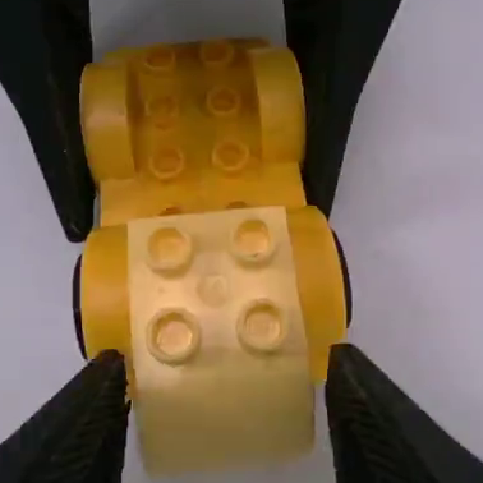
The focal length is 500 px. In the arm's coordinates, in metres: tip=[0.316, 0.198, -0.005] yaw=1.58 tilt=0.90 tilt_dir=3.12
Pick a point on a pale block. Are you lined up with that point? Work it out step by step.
Pale block: at (220, 286)
Going straight down, the gripper lands at: (230, 374)
Gap right in the image ≈ -0.002 m
Gap up in the image ≈ 0.016 m
Image right, in the arm's axes = (cos(yaw), sin(yaw)) = (cos(1.58), sin(1.58)) = (-0.009, 1.000)
Image up, in the arm's axes = (-sin(yaw), cos(yaw)) = (-1.000, -0.009)
Move = gap right * image right + gap up * image up = -0.002 * (-0.009, 1.000) + 0.016 * (-1.000, -0.009) = (-0.016, -0.002) m
Goal = tip + move = (0.316, 0.198) + (-0.016, -0.002) = (0.300, 0.196) m
Length of the move = sqrt((-0.016)^2 + (-0.002)^2) = 0.016 m
Lined up (within 0.02 m)? 0.016 < 0.02, so yes
